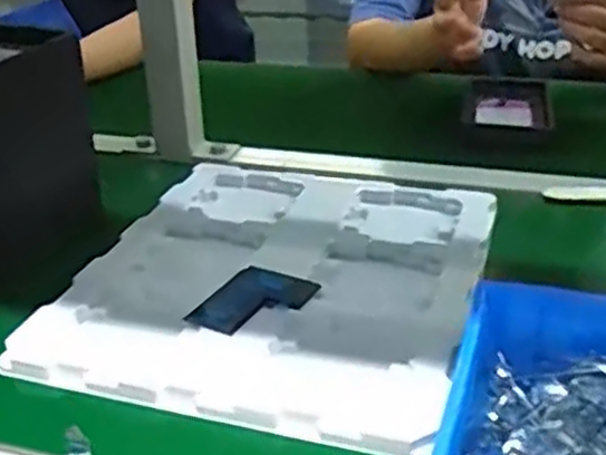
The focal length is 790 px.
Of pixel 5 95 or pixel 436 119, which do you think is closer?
pixel 5 95

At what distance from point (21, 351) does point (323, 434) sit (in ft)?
0.677

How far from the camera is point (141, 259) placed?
2.003 ft

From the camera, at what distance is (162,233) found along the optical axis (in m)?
0.638

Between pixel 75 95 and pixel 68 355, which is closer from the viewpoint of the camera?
pixel 68 355

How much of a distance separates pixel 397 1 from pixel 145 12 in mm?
471

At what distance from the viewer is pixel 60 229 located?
2.449ft

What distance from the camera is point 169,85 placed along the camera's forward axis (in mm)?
788

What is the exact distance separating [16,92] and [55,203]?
14.6 cm

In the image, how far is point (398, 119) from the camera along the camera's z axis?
1.055 meters

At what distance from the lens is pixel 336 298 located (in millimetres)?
555

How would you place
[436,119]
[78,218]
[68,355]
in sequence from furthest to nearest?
1. [436,119]
2. [78,218]
3. [68,355]

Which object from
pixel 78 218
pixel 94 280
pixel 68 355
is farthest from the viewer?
pixel 78 218

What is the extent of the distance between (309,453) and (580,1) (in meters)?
0.548

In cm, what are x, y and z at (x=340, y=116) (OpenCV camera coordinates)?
(5.2, -15.1, 107.9)

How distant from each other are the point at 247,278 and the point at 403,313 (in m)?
0.116

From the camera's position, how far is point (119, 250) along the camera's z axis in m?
0.618

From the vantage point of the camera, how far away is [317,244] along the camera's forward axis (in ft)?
2.044

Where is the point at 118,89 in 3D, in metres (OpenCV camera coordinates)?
(-0.253, -0.189, 1.079)

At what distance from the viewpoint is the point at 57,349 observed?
1.695 ft

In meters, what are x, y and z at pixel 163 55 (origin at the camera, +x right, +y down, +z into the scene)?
(-0.138, -0.170, 0.777)

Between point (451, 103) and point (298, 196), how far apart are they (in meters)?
0.402

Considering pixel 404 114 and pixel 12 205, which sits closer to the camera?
pixel 12 205
